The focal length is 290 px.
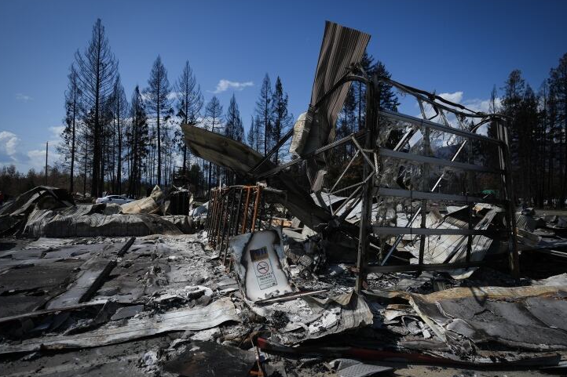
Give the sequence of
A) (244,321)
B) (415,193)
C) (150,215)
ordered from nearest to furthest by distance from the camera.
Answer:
(244,321) → (415,193) → (150,215)

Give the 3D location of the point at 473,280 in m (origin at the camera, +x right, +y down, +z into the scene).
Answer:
(3.30, 1.60, 4.99)

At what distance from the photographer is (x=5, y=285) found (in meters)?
4.58

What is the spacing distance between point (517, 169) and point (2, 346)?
38.5 metres

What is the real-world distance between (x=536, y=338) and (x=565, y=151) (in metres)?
38.7

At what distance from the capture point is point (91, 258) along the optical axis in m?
6.52

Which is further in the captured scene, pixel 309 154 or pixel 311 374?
pixel 309 154

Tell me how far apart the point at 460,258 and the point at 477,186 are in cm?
129

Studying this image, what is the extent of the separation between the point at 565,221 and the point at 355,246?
11041 millimetres

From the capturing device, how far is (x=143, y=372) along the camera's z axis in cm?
231

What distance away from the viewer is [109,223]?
33.7ft

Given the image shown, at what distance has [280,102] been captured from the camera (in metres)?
32.3

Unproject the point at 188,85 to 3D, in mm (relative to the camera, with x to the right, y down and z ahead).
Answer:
(-9875, -10640, 30163)

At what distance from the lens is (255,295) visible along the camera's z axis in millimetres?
3806

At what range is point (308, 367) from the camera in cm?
243

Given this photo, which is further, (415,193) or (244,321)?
(415,193)

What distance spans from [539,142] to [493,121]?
35871 millimetres

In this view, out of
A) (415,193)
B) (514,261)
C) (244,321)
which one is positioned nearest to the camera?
(244,321)

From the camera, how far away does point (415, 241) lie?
5837 millimetres

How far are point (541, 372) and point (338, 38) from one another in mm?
4954

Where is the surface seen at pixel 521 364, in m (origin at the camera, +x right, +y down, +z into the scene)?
(2.02, 1.50, 2.42)

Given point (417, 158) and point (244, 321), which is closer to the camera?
point (244, 321)

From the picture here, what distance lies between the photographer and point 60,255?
277 inches
